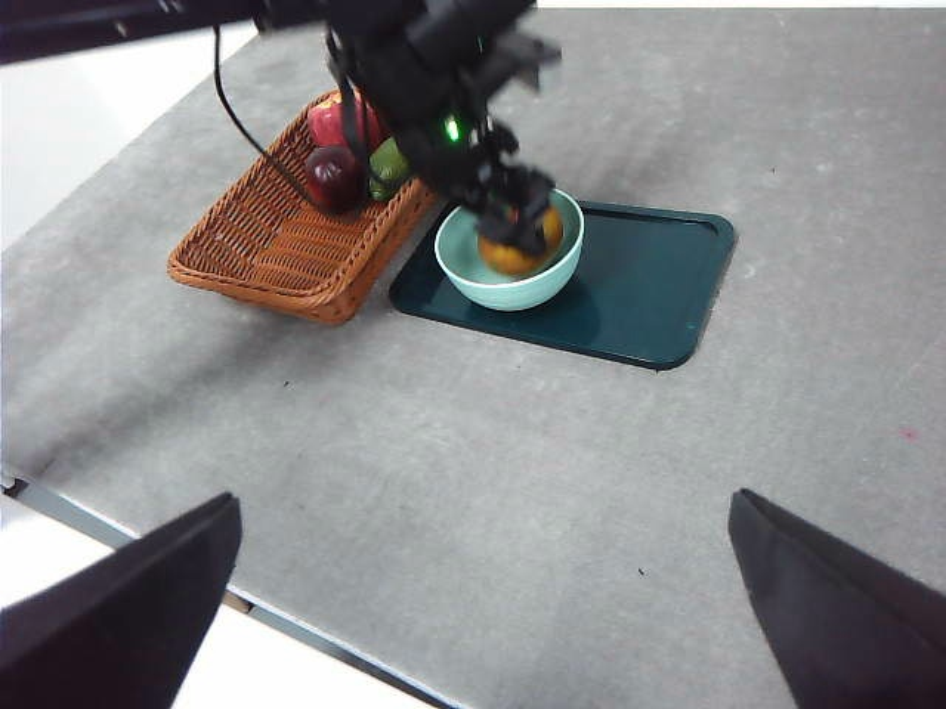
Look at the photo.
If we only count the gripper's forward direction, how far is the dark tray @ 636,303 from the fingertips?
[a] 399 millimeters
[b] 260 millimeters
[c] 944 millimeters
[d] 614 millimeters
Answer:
a
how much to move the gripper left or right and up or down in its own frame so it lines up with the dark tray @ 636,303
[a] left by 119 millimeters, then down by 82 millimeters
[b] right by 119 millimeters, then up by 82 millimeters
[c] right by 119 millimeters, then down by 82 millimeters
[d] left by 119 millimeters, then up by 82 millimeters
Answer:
c
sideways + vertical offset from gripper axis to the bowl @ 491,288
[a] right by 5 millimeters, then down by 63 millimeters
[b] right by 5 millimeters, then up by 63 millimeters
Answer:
a
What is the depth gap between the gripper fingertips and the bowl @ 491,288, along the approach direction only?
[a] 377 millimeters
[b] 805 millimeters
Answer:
a
